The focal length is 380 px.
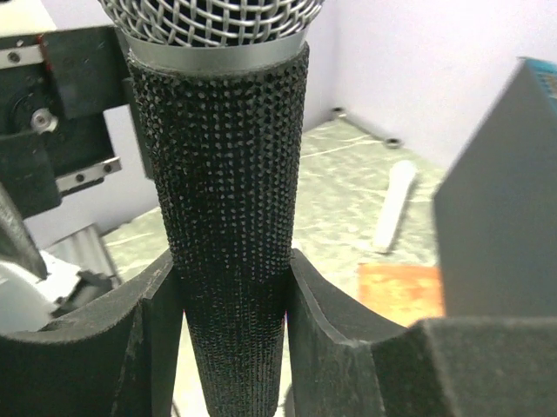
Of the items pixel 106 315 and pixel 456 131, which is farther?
pixel 456 131

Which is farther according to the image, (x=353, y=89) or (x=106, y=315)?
(x=353, y=89)

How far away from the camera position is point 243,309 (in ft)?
0.384

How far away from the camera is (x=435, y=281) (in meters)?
0.644

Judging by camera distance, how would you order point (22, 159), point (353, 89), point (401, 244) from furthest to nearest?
point (353, 89), point (401, 244), point (22, 159)

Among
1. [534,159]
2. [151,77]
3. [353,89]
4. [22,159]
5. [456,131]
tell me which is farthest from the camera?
[353,89]

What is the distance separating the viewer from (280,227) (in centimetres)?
10.6

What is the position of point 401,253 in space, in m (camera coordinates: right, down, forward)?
(0.223, 0.082, 0.706)

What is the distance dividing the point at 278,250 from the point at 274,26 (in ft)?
0.202

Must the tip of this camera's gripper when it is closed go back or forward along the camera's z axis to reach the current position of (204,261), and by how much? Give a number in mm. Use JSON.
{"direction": "back", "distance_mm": 45}

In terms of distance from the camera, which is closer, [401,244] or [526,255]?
[526,255]

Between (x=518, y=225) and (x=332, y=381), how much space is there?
486 mm

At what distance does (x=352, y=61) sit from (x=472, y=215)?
52.9 centimetres

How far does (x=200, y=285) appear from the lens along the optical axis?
0.111 metres

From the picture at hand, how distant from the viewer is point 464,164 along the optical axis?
2.160 ft

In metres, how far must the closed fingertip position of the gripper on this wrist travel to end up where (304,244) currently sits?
0.599

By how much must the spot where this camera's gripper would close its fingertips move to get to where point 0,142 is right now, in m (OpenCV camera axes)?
(-0.137, -0.055, 0.047)

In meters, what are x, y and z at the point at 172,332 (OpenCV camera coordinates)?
(-0.035, 0.041, 0.121)

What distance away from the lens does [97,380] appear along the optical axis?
2.49 inches

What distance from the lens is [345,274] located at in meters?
0.683

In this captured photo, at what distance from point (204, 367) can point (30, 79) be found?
7.65 inches

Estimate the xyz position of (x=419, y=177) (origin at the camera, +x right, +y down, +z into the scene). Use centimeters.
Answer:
(30.4, -6.7, 84.1)

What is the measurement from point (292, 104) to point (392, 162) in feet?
2.772

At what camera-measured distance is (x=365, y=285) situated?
651 mm

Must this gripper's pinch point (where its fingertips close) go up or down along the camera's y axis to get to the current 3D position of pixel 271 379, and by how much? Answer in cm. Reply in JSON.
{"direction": "down", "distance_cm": 5.0}

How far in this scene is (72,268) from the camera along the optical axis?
1.727 ft

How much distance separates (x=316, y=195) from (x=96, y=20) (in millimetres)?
533
